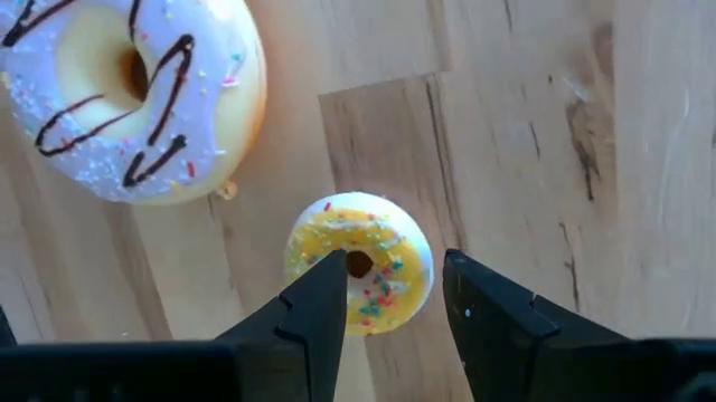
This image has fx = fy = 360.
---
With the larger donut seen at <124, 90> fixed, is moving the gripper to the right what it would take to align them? Nope.
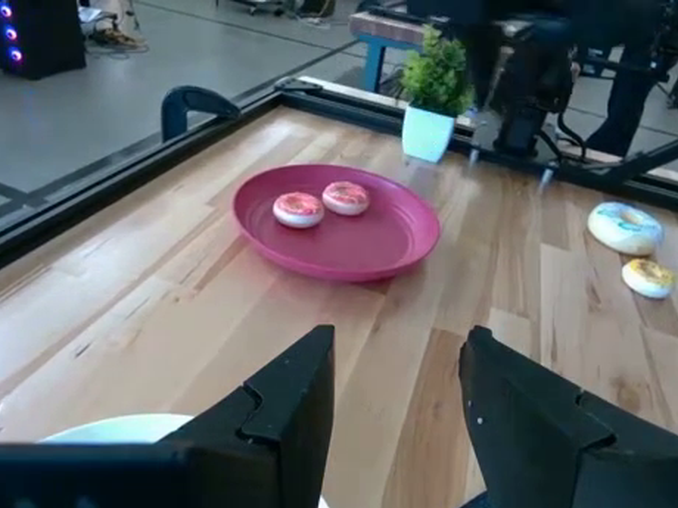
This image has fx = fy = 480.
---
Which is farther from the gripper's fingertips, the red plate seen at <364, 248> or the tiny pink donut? The tiny pink donut.
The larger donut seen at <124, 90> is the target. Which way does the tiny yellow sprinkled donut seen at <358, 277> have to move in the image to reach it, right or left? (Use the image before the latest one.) Left.
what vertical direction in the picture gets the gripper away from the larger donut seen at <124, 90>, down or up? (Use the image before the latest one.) Down.
